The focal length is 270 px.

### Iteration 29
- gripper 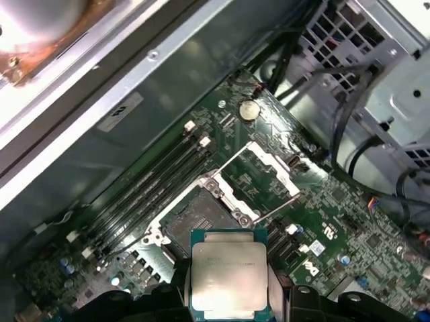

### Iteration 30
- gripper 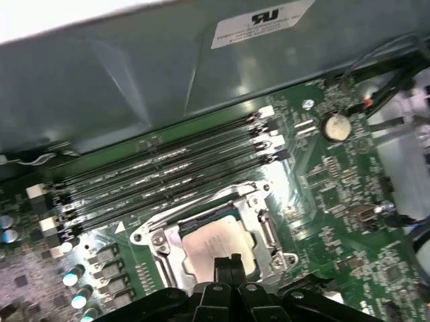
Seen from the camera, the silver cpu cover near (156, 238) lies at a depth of 174 mm.
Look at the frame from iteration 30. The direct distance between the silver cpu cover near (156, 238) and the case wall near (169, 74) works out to 115 mm.
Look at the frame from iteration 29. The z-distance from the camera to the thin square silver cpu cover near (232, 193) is 253 mm.
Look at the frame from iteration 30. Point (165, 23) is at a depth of 61 mm.
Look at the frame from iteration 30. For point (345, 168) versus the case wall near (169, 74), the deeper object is point (345, 168).
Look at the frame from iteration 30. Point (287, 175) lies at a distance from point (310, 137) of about 33 mm.
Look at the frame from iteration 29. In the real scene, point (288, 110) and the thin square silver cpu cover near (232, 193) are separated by 101 mm, point to point.
